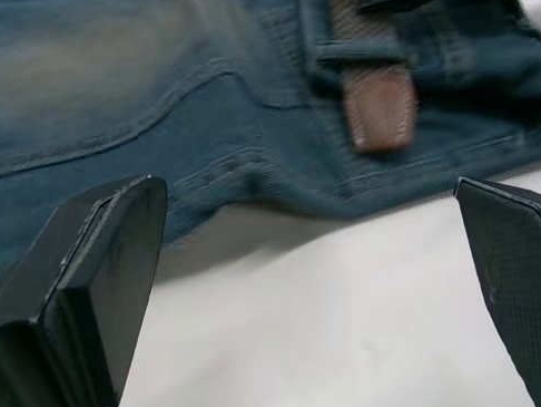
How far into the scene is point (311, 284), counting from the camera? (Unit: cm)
17.2
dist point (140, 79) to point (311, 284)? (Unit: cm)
15.4
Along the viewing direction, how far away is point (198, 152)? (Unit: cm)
20.4
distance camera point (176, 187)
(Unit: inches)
7.3
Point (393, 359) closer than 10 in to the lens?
Yes.
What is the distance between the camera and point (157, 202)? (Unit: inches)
3.7
